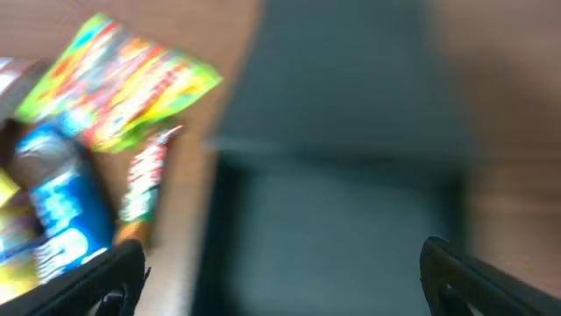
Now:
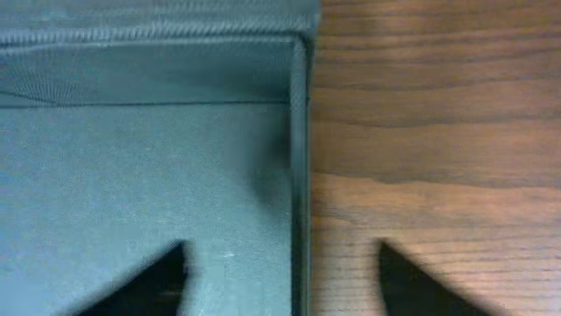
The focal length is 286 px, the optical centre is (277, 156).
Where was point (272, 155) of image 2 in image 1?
[380, 167]
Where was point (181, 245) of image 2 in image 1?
on the gripper
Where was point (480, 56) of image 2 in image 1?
[482, 131]
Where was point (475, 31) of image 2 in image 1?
[479, 119]
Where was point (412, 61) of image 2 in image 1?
[449, 130]
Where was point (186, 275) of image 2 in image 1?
on the gripper
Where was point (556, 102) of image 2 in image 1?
[521, 154]
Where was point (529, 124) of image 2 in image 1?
[509, 163]
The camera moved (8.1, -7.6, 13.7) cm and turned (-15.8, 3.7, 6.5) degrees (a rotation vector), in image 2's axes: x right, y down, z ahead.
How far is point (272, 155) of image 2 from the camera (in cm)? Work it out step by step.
Same point in image 1: (380, 167)
Lens distortion: small
Without the rotation = (380, 167) rotated by (15.8, -3.7, -6.5) degrees = (359, 77)
Shift in x = 359 - 272 = 87 px
Pixels from centre = 359 - 277 = 82 px
Depth = (focal length × move right - pixels from centre × move ahead) / shift = (286 × 8.1 - 82 × 13.7) / 87 = (2316.6 - 1123.4) / 87 = 1193.2 / 87 = 13.7 cm
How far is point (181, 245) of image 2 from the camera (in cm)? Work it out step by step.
Same point in image 1: it moves with the camera, so can't triangulate
Depth by eye ≈ 9.5 cm
